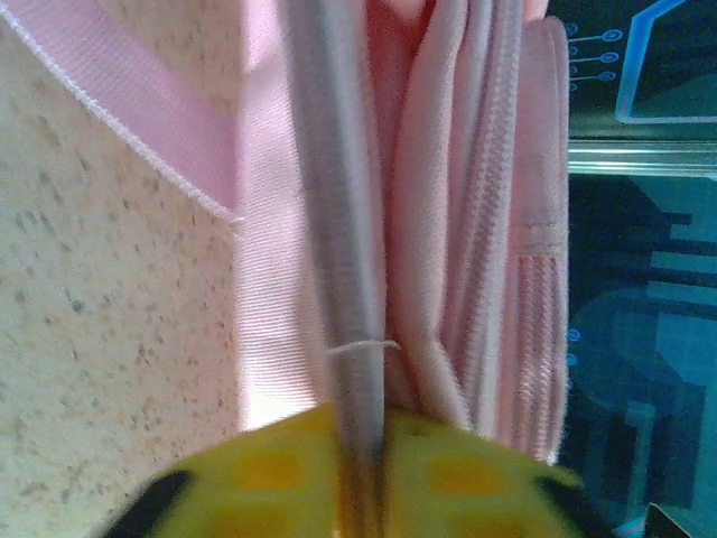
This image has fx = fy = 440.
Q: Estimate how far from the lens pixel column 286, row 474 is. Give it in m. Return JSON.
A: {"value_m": 0.06}
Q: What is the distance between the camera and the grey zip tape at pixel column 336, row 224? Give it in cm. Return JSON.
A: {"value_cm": 8}
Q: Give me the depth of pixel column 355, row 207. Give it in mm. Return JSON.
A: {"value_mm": 76}
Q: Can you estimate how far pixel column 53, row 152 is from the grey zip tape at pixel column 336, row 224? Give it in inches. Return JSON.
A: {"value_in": 3}
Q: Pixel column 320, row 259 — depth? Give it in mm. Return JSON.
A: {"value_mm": 76}
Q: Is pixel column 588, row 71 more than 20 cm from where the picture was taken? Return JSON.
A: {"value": true}
